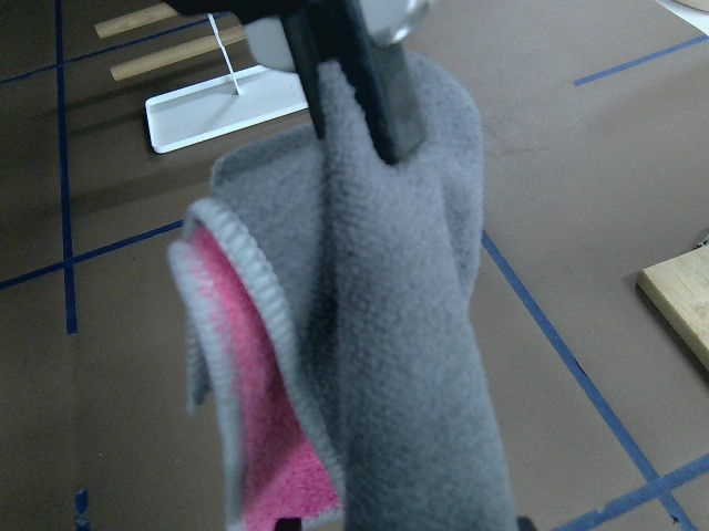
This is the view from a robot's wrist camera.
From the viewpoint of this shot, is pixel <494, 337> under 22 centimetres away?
Nope
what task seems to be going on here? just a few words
picking up or moving a cloth
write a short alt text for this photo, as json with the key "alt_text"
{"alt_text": "a gripper holding a grey and pink cloth above a brown surface marked with blue lines"}
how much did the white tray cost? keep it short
can't tell from the photo
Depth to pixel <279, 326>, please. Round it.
About 13 centimetres from the camera.
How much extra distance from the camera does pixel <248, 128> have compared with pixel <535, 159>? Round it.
Around 8 centimetres, I think.
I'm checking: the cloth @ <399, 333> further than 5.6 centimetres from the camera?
Yep
